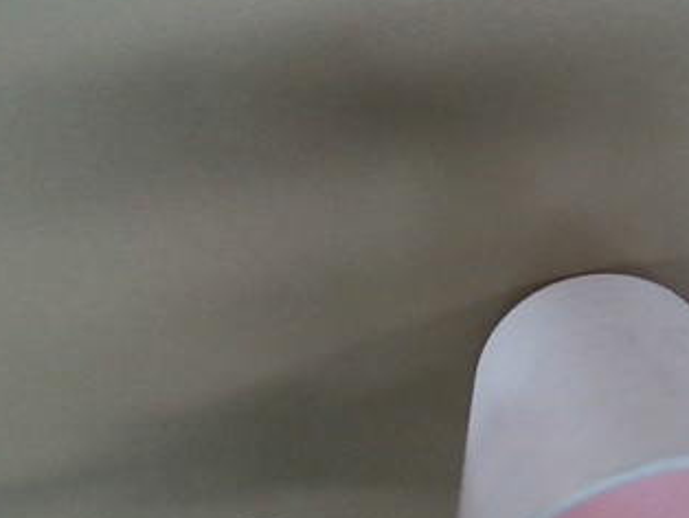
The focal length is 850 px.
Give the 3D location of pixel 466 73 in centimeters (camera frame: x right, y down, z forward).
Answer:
(2.6, -3.9, 17.7)

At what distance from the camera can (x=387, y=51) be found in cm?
17.6

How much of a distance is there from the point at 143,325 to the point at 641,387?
0.12 meters

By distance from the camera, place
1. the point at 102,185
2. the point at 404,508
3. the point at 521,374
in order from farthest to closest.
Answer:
the point at 404,508 > the point at 102,185 > the point at 521,374

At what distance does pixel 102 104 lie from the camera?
18.4cm

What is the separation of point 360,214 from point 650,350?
0.07 meters

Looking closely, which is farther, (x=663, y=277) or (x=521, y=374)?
(x=663, y=277)

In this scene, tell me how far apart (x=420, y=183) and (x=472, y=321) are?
0.04 metres

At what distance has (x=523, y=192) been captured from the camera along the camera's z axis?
187 mm

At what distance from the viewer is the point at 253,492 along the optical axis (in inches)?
8.87

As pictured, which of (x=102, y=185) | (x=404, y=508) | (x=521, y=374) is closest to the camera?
(x=521, y=374)

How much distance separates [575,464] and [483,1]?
97 millimetres

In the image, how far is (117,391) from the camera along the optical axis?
214 millimetres

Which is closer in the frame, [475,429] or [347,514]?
[475,429]

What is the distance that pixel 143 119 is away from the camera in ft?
0.61

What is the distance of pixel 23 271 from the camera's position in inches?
7.94

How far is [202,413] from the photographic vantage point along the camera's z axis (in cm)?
21.6

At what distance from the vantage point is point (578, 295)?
18.4cm

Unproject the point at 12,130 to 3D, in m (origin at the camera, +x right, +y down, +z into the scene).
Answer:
(-0.070, -0.027, 0.188)

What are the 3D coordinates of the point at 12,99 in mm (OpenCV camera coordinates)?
(-69, -33, 185)

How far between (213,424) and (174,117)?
78 millimetres

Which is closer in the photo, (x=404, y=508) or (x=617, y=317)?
(x=617, y=317)

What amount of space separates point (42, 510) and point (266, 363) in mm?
75
